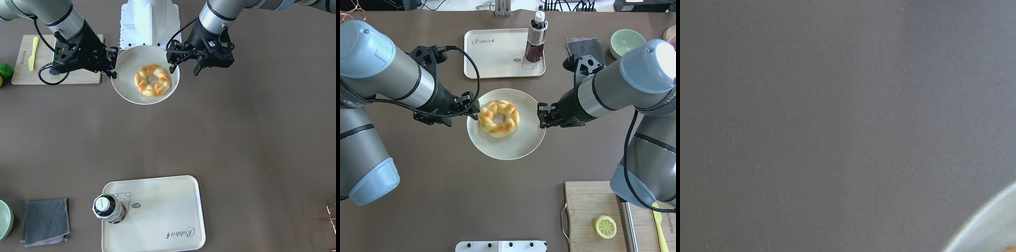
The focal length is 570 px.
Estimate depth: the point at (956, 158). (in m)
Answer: 0.434 m
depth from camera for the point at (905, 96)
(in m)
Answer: 0.423 m
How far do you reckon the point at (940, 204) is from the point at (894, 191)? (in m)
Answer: 0.038 m
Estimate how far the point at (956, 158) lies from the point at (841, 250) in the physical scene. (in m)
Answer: 0.112 m
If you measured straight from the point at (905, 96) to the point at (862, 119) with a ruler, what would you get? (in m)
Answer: 0.039 m
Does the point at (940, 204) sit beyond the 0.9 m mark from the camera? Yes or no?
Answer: no
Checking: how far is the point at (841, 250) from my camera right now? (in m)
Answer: 0.390 m
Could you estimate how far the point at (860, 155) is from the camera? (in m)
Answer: 0.403 m
